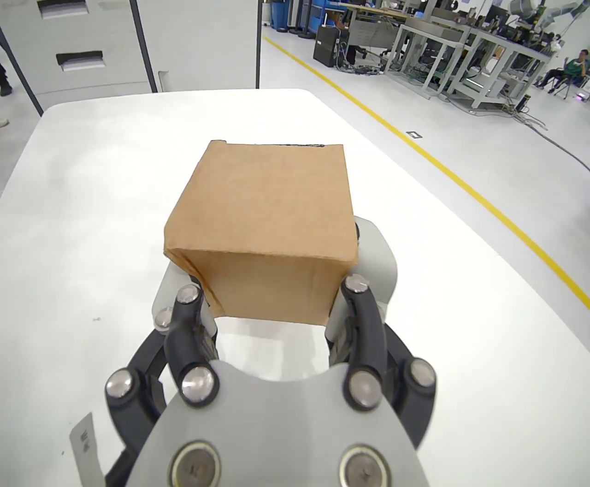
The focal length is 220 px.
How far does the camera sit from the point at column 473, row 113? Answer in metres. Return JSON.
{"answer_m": 2.69}

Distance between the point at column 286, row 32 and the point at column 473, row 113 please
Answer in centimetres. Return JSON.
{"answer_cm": 391}

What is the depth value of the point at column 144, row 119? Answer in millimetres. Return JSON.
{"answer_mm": 401}

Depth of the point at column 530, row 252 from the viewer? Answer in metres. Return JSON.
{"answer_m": 1.24}

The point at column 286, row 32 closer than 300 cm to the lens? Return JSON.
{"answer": false}

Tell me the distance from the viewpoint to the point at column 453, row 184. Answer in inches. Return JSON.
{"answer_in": 62}

